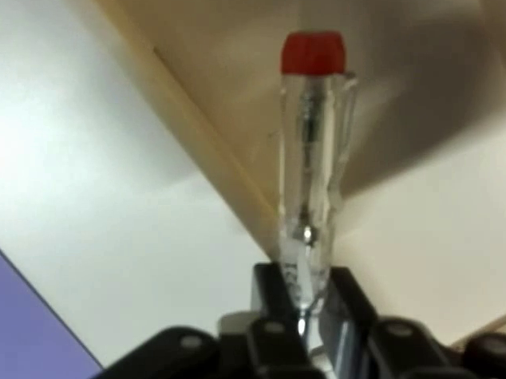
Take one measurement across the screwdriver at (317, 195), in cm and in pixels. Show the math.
True size ~ 7.2 cm
Edges: (316, 309), (319, 31)
Size in pixels = sqrt((319 - 316)**2 + (309 - 31)**2) = 278 px
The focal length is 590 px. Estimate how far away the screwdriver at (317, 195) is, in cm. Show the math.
Distance from the camera = focal length * true size / size in pixels = 590 * 7.2 / 278 = 15.3 cm
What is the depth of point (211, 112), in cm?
17.5
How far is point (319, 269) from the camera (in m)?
0.16
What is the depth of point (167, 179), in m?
0.19
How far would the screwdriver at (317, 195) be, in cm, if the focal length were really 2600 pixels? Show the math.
Distance from the camera = focal length * true size / size in pixels = 2600 * 7.2 / 278 = 67.3 cm
